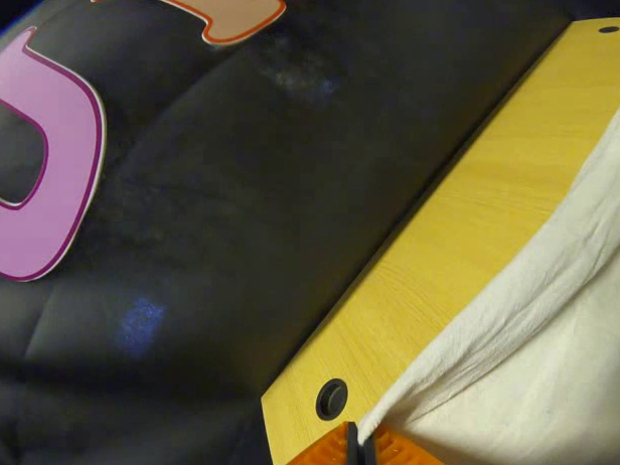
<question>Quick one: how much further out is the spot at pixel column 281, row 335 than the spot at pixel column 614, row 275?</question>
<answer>It's 260 millimeters farther away.</answer>
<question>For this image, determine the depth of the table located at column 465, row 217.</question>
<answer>318 millimeters or so.</answer>
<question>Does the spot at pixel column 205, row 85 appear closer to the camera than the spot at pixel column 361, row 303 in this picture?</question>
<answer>Yes.</answer>
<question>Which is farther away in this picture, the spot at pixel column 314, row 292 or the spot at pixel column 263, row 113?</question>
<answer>Farther: the spot at pixel column 314, row 292</answer>
